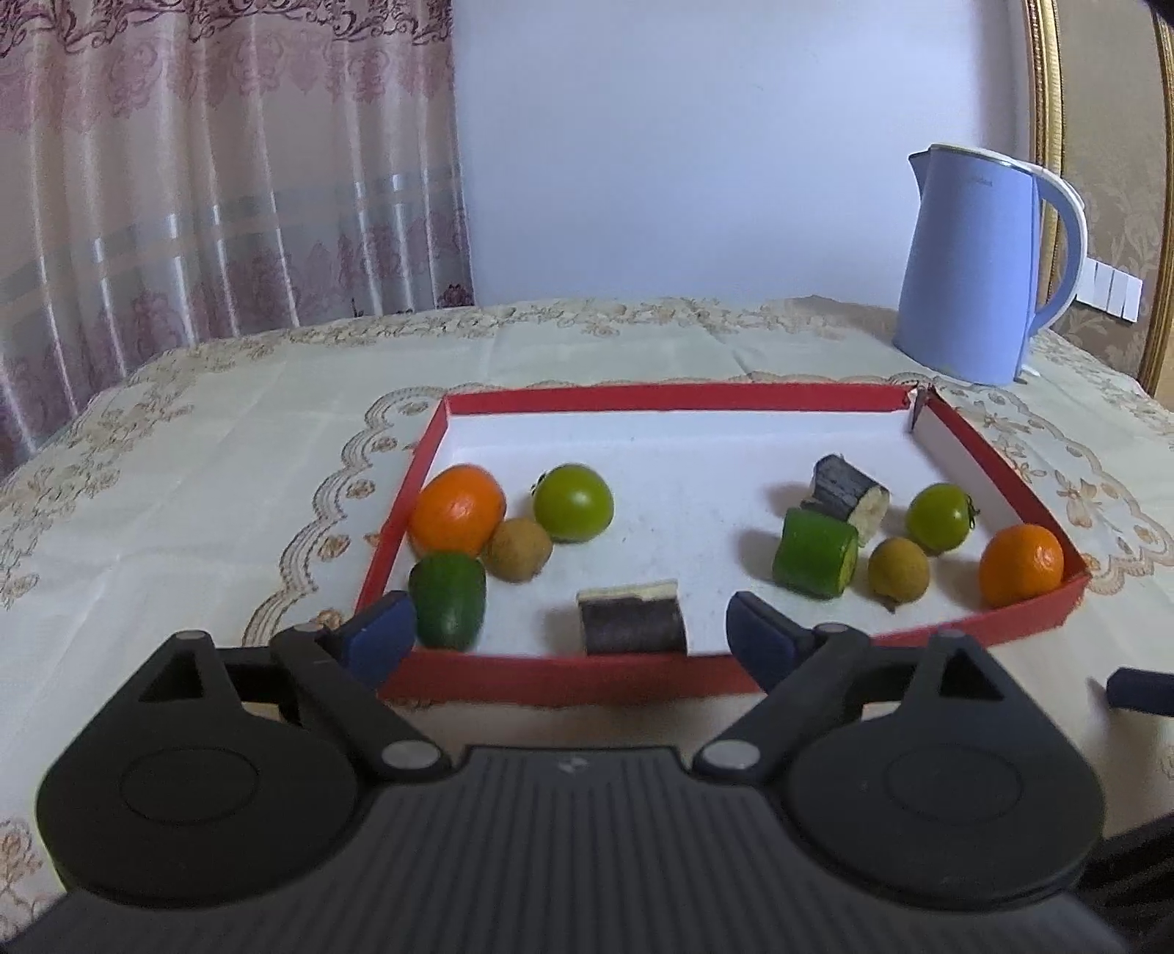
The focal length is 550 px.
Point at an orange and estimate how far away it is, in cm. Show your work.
Position in the image: (458, 511)
Edge pixels: (413, 509), (504, 511)
Span in pixels = sqrt((504 - 413)**2 + (511 - 509)**2) = 91 px
Real span ~ 3.9 cm
Depth = focal length * real span / span in pixels = 550 * 3.9 / 91 = 23.6 cm
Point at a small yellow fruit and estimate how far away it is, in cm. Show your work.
Position in the image: (519, 548)
Edge pixels: (504, 579), (533, 520)
Span in pixels = sqrt((533 - 504)**2 + (579 - 520)**2) = 66 px
Real span ~ 2.8 cm
Depth = focal length * real span / span in pixels = 550 * 2.8 / 66 = 23.3 cm
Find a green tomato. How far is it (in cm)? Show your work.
Position in the image: (572, 498)
Edge pixels: (533, 503), (613, 503)
Span in pixels = 613 - 533 = 80 px
Real span ~ 3.6 cm
Depth = focal length * real span / span in pixels = 550 * 3.6 / 80 = 24.8 cm
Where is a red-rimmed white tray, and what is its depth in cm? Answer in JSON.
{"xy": [703, 468], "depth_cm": 30.1}
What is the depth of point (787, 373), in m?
0.43
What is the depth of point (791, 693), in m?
0.07
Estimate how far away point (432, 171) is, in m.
1.13
